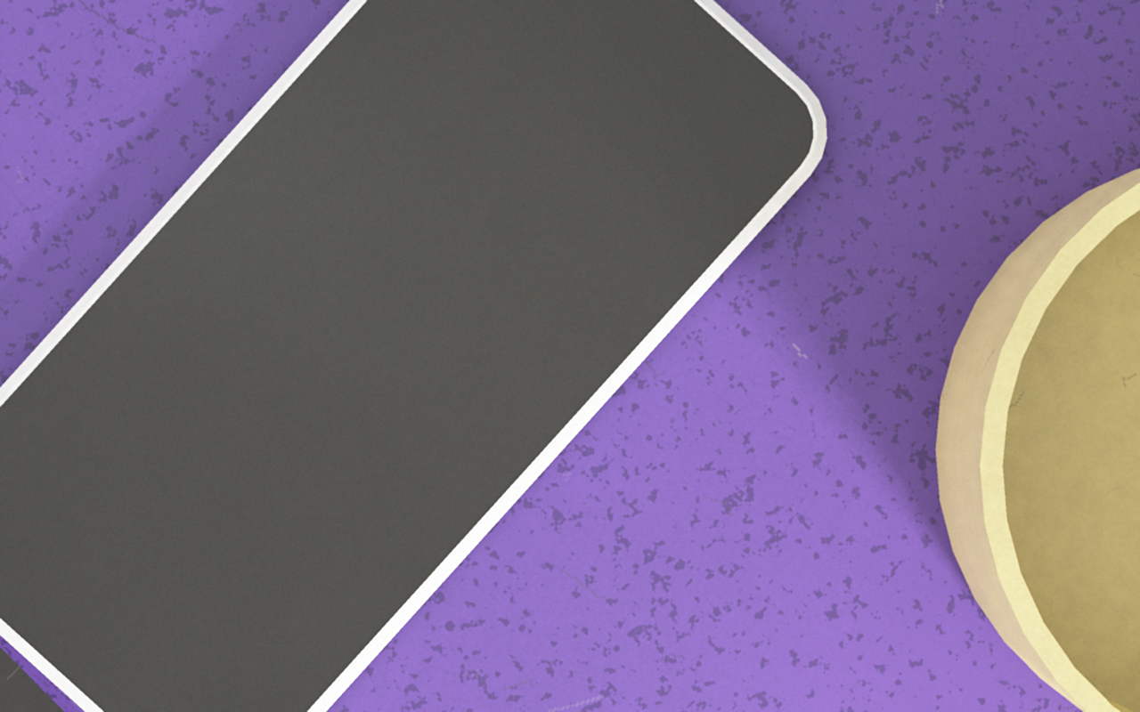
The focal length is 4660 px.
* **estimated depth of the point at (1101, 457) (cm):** 70
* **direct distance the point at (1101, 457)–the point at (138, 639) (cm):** 15
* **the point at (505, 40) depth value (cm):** 70
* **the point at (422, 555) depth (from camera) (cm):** 70
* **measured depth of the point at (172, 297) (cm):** 70
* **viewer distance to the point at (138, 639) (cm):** 70
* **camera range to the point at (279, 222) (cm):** 70
